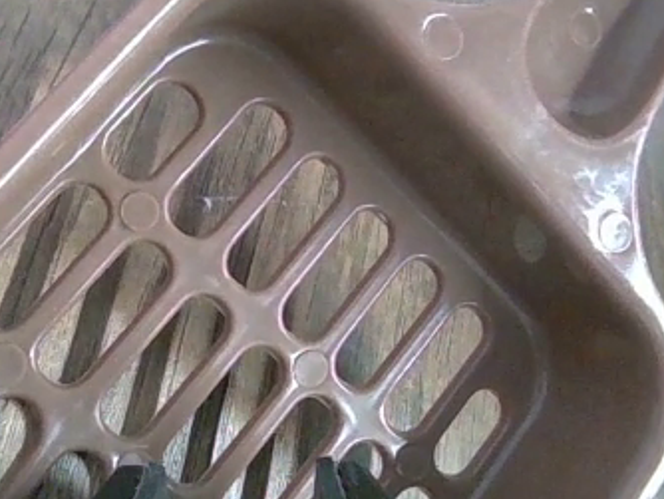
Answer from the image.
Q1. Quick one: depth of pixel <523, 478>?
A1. 11.4 centimetres

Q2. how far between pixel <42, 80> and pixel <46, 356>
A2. 4.0 centimetres

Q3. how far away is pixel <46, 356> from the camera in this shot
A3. 9.6 centimetres

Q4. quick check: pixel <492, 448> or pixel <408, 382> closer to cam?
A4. pixel <492, 448>

